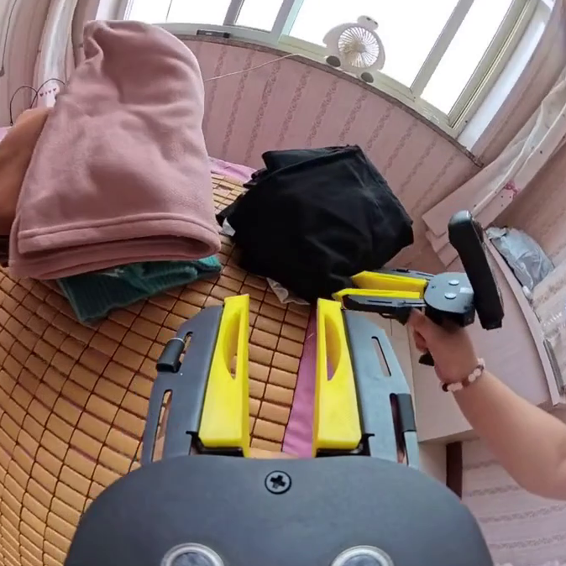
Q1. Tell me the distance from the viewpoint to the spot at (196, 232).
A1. about 22.7 centimeters

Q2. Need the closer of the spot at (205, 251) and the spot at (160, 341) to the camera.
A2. the spot at (205, 251)

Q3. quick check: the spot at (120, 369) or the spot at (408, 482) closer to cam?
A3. the spot at (408, 482)

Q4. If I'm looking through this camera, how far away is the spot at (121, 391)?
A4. about 25.7 centimeters

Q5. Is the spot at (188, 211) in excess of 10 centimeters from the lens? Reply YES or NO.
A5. YES

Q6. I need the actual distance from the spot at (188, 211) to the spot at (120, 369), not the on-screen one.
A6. about 23.9 centimeters

